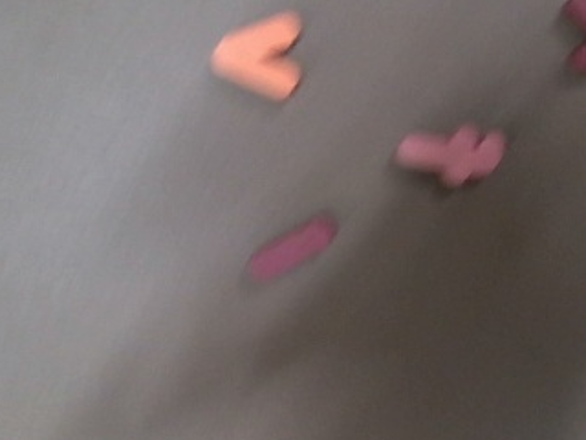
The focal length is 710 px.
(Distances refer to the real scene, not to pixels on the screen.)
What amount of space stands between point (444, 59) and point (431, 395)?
0.112m

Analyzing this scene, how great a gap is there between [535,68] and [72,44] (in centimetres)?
14.5

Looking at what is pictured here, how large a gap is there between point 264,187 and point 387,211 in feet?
0.132

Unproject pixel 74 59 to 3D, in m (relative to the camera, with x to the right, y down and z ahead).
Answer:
(-0.064, -0.047, 0.220)

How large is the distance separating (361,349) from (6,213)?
11.8 centimetres

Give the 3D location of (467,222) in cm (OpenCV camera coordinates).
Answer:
(5.9, 0.1, 23.3)

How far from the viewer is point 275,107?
22.5 cm

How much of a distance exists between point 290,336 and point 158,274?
0.152 ft

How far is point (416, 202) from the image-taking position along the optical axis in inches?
9.08

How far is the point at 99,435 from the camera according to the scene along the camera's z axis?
0.766 feet

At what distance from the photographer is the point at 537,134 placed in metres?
0.230

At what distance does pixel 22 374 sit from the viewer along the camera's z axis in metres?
0.230

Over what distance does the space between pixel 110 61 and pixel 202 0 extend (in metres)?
0.033

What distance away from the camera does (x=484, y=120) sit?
0.229 metres

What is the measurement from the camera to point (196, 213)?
0.227 m

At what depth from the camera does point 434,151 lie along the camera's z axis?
0.728 feet

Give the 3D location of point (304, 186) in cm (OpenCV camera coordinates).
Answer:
(0.4, -1.1, 22.8)

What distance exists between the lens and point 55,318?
0.750ft
